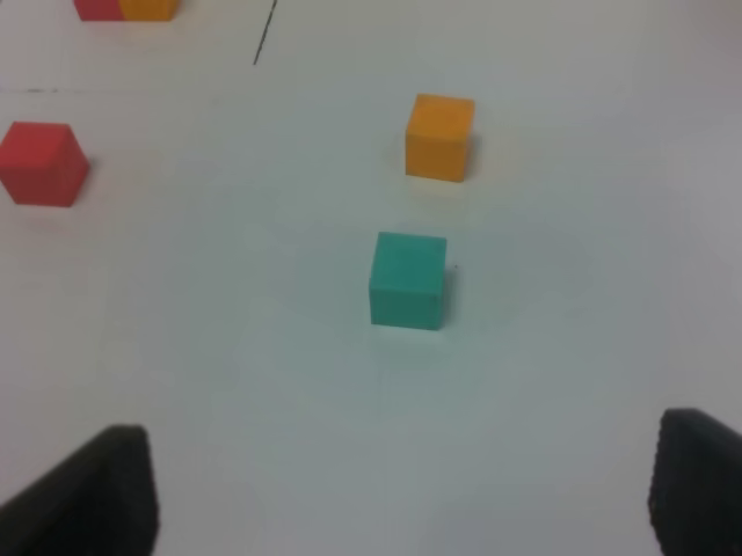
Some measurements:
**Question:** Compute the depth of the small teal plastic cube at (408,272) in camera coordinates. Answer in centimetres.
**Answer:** 39.0 centimetres

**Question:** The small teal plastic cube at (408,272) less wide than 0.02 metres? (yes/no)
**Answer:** No

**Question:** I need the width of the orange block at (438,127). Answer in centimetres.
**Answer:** 4.0 centimetres

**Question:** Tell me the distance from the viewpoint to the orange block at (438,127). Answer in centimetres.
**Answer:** 46.0 centimetres

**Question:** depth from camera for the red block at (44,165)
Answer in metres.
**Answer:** 0.452 metres

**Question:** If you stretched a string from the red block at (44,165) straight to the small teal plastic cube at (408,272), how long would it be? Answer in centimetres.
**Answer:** 24.8 centimetres

